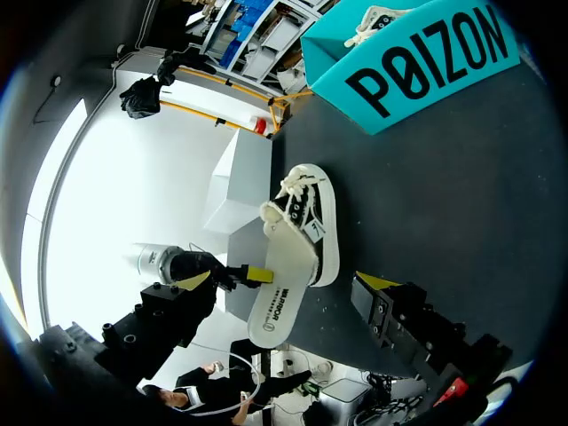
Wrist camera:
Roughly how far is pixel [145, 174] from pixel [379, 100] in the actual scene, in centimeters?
approximately 197.5 cm

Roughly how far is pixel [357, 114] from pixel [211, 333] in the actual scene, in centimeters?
approximately 195.8 cm

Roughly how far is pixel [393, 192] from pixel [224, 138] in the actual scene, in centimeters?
approximately 215.3 cm

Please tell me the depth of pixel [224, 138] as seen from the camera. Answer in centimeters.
approximately 203.3 cm

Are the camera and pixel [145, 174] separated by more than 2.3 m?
no

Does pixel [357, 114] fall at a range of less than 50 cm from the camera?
yes

